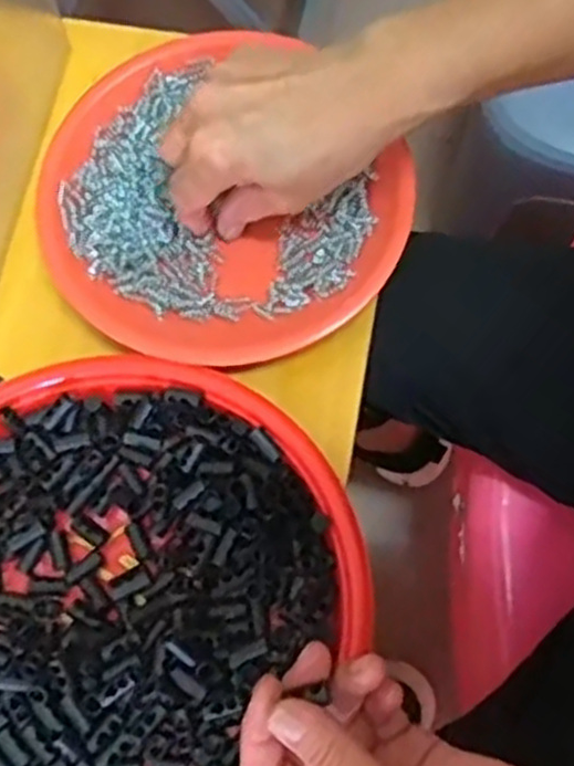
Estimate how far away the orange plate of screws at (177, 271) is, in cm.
44.8
